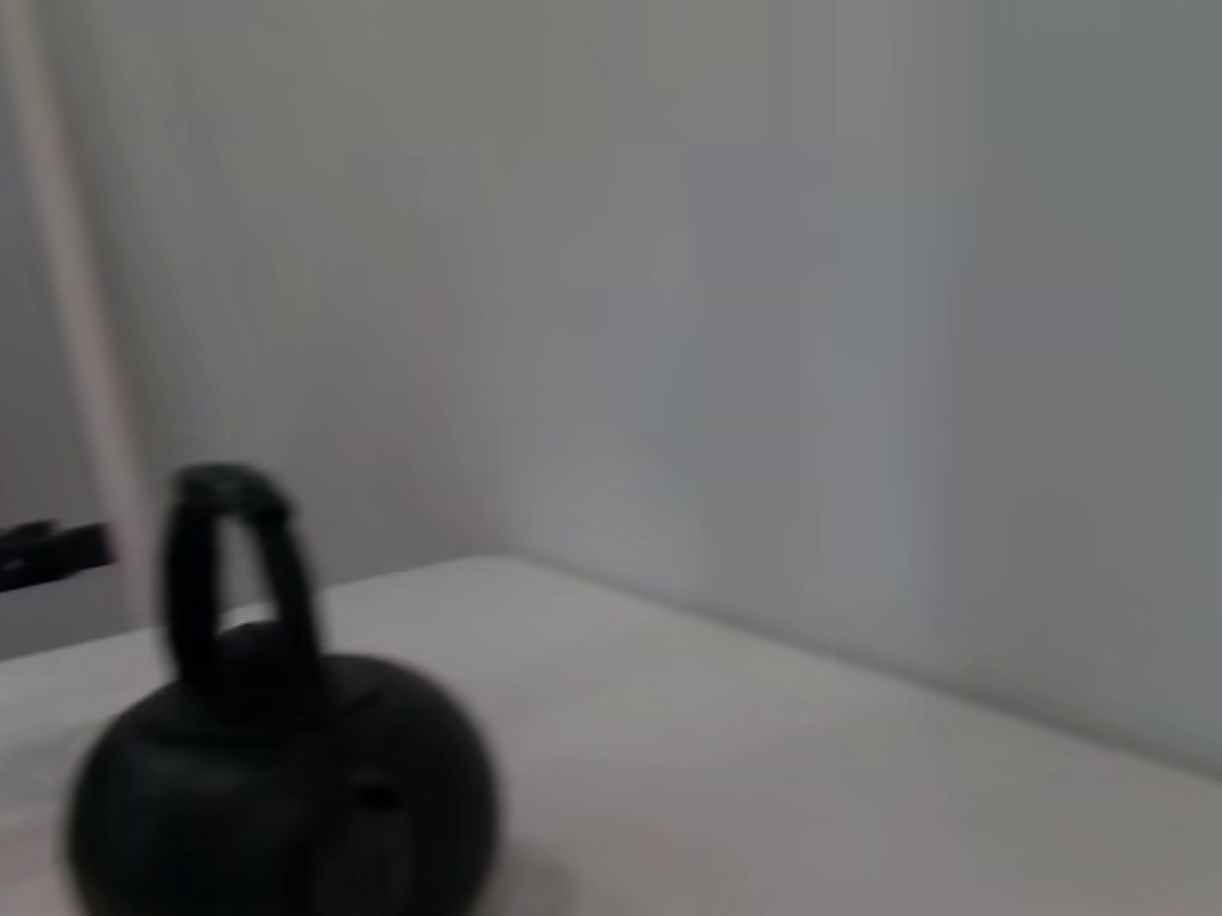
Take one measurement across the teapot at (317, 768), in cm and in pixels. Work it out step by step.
Physical size ~ 12.1 cm
Edge pixels: (129, 707), (497, 827)
Size in the image = sqrt((497 - 129)**2 + (827 - 707)**2) = 387 px
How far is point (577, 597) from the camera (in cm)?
83.1
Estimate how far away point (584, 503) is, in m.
0.84
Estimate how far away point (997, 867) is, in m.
0.47
